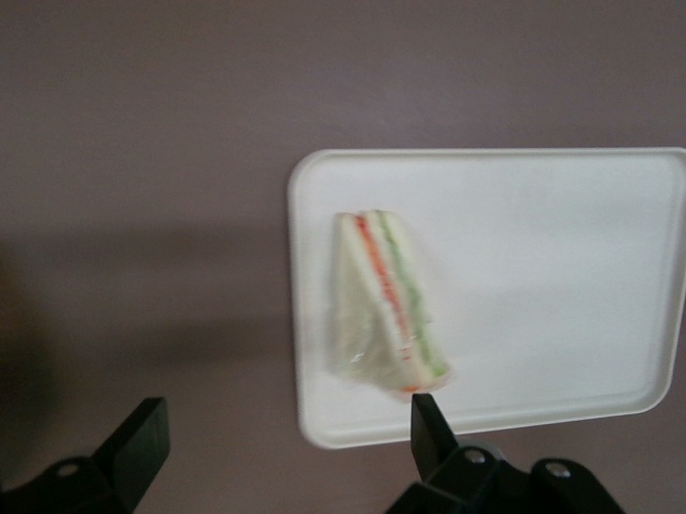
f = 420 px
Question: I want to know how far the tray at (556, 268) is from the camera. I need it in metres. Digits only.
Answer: 0.387

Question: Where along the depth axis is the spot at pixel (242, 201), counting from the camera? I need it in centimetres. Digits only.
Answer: 33.4

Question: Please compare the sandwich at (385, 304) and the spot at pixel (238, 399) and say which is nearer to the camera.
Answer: sandwich at (385, 304)

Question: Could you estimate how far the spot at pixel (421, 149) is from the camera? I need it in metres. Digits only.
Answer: 0.345

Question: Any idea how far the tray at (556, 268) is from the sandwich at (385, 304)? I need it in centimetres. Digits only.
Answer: 18.8

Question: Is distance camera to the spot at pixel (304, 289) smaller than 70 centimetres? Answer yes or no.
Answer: Yes

